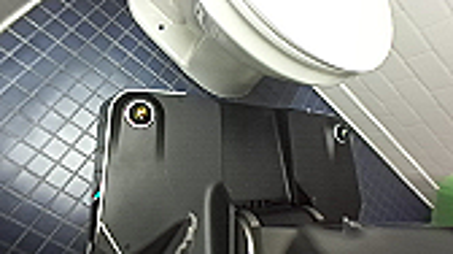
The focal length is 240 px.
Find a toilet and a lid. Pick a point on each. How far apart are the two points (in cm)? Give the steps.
Toilet: at (314, 41), depth ≈ 42.8 cm
Lid: at (338, 28), depth ≈ 46.0 cm
Gap in the image plane ≈ 7.1 cm
Depth gap = 46.0 - 42.8 = 3.2 cm
Straight-line distance = √(gap in the image plane² + depth gap²) = √(7.1² + 3.2²) = 7.8 cm
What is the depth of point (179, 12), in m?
0.806
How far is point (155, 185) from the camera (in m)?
0.455
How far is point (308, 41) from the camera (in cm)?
42.2
